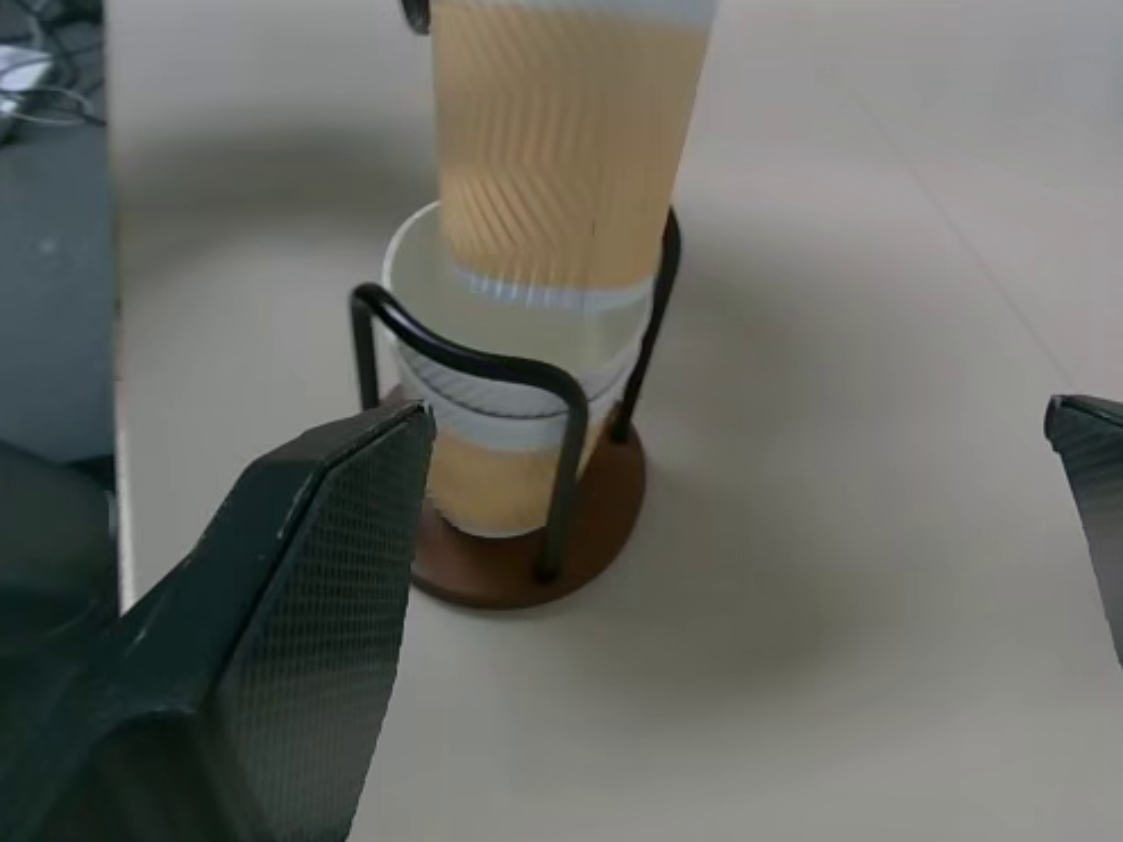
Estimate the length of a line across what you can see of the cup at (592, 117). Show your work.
Physical span ~ 5.5 cm
Edges: (436, 87), (683, 135)
Apparent span = sqrt((683 - 436)**2 + (135 - 87)**2) = 252 px
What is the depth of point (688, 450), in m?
0.347
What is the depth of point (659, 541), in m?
0.322
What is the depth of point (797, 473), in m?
0.350
